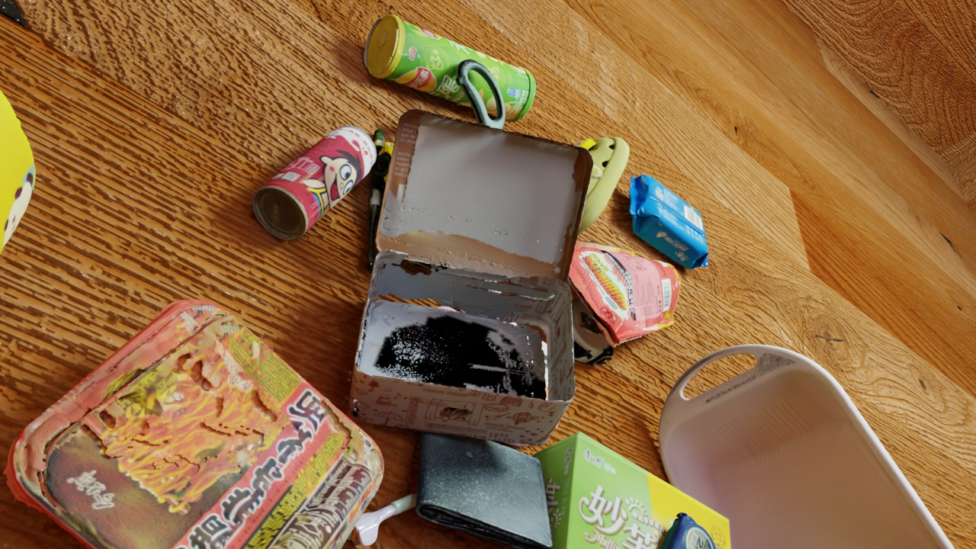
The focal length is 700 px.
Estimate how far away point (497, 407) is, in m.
0.642
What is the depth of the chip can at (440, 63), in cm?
85.7
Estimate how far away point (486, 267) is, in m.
0.542
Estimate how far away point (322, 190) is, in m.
0.615
